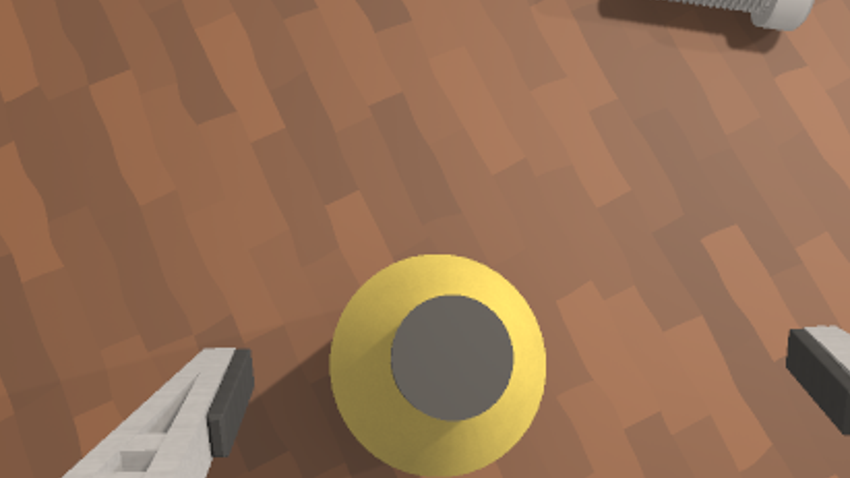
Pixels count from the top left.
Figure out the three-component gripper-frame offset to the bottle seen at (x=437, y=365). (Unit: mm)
Estimate: 8 mm left, 51 mm down and 87 mm forward.
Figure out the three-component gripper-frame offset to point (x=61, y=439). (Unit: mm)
Estimate: 156 mm left, 146 mm down and 192 mm forward.
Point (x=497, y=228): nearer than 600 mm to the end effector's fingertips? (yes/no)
Yes.
